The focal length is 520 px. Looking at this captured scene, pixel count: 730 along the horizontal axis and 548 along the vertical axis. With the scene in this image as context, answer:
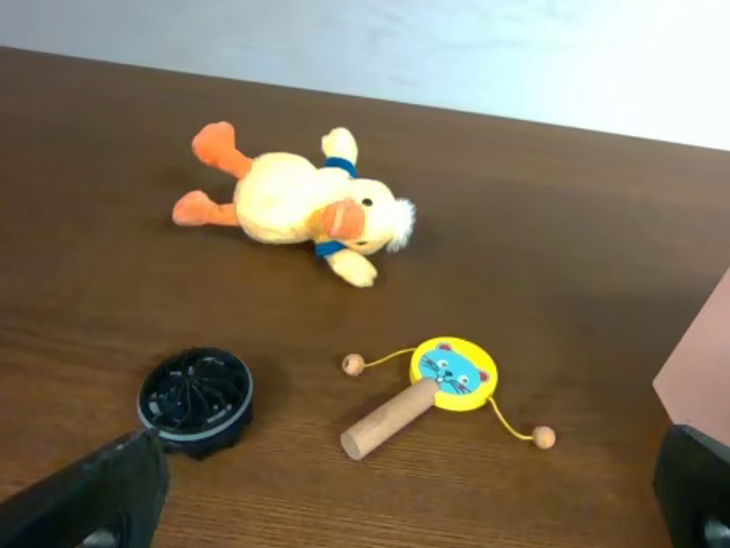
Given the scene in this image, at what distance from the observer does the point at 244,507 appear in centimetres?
23.5

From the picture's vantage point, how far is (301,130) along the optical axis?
0.521 metres

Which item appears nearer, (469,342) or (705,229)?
(469,342)

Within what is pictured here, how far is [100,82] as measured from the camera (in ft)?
1.878

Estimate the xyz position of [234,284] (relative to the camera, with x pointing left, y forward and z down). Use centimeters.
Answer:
(8.3, 34.5, 0.7)

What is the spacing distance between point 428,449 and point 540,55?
45.5 cm

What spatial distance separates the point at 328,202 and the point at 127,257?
0.455 ft

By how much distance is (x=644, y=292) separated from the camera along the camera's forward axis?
36.3 centimetres

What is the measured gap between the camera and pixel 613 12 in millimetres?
501

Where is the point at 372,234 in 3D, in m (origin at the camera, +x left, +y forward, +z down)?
(-0.006, 0.340, -0.026)

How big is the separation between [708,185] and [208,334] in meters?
0.498

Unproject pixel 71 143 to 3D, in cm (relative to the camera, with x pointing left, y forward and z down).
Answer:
(25.0, 46.8, -11.2)

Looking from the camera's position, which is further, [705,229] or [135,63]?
[135,63]

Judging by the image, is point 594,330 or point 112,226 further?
point 112,226

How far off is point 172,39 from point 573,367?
1.793ft

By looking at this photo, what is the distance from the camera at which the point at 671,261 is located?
0.395m

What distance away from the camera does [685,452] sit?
8.2 centimetres

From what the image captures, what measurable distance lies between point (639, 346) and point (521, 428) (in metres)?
0.113

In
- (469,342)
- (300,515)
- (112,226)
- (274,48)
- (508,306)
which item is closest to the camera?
(300,515)

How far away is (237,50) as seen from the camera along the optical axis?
59.1 cm

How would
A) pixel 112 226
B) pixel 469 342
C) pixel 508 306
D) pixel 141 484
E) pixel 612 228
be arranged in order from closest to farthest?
1. pixel 141 484
2. pixel 469 342
3. pixel 508 306
4. pixel 112 226
5. pixel 612 228

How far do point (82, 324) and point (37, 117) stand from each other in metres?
0.288

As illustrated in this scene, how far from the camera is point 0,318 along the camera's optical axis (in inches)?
12.28
